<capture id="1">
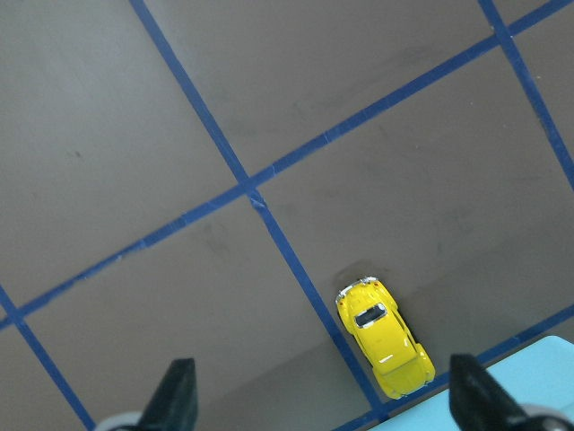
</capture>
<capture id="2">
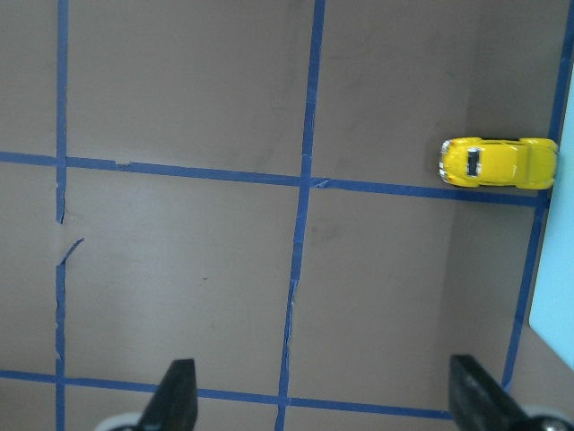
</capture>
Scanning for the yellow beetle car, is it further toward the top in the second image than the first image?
yes
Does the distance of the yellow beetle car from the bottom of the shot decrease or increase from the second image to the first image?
decrease
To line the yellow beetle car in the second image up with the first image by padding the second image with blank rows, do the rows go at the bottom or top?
top
